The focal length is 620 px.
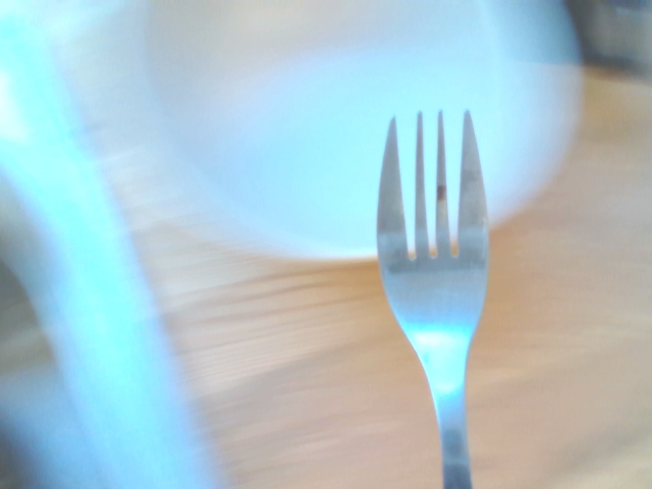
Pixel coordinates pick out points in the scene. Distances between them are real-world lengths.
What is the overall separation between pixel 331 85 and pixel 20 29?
0.643 feet

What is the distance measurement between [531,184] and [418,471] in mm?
154

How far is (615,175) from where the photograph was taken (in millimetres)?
318

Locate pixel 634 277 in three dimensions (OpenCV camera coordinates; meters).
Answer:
(0.150, 0.019, 0.305)

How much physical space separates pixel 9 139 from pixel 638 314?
1.147 feet

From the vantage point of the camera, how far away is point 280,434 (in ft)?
1.001

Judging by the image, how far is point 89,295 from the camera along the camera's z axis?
0.331 meters

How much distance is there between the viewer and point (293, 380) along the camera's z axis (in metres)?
0.311

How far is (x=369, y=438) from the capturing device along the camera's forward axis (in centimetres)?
30.0

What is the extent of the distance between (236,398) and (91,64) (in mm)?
210

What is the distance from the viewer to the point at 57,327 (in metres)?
0.329

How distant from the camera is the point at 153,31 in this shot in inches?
14.12

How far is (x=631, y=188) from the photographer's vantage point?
1.035 ft

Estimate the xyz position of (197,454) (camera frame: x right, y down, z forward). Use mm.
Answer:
(-64, 107, 307)

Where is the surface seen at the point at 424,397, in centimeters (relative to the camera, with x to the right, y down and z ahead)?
(4.7, 7.8, 30.3)

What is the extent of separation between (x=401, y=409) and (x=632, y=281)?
129mm

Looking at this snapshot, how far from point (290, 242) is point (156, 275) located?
0.243 ft

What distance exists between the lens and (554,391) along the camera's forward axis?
11.72 inches
